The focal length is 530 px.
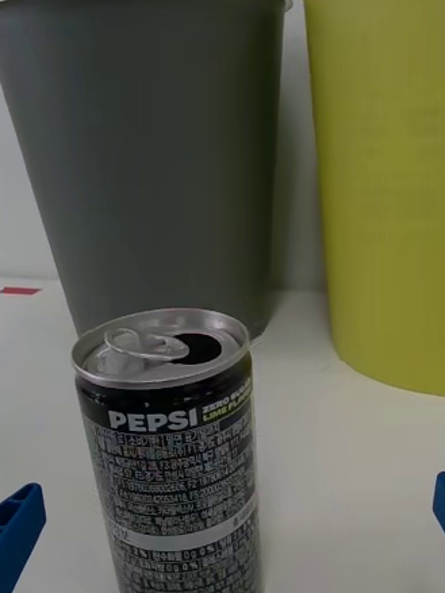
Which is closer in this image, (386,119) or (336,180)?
(386,119)

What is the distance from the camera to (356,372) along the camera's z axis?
34.8 centimetres

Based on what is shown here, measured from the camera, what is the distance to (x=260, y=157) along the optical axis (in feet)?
1.20

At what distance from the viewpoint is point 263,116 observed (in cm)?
35.4

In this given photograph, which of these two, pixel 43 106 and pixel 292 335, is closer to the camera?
pixel 43 106

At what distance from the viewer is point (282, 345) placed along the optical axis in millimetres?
397

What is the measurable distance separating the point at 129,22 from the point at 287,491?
0.818 ft

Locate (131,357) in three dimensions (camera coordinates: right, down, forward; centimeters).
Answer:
(-2.5, 1.7, 15.0)

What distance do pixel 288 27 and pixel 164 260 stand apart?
0.775 feet

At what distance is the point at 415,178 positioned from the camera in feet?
0.89

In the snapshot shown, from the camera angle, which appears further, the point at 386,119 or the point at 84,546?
the point at 386,119

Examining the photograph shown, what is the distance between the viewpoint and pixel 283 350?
389 millimetres

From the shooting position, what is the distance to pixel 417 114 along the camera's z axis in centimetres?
25.8

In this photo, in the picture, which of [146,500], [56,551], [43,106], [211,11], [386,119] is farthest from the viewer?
[43,106]

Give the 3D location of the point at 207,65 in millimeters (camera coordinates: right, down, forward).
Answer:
(-8, -129, 308)

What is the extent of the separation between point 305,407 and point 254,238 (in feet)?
0.43

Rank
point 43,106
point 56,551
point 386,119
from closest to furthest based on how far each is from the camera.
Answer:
point 56,551 → point 386,119 → point 43,106

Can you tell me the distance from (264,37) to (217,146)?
0.07 meters

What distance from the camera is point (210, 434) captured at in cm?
14.1

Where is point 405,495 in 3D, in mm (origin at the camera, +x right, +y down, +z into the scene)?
(83, 90, 232)

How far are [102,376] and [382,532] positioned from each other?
0.14 m

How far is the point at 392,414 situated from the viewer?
298 millimetres
